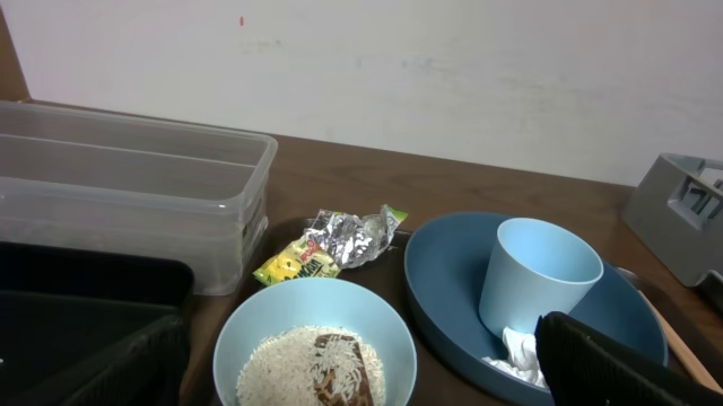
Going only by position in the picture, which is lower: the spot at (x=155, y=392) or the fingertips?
the spot at (x=155, y=392)
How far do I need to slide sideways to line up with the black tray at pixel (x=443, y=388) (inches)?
right by 2.3
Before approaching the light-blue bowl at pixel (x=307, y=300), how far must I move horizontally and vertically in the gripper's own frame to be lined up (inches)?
left by 1.6, down by 4.5
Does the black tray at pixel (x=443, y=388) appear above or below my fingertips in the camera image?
below
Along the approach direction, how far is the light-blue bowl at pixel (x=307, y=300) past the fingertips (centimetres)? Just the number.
14.4
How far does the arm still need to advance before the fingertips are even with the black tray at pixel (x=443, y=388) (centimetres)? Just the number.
10.6
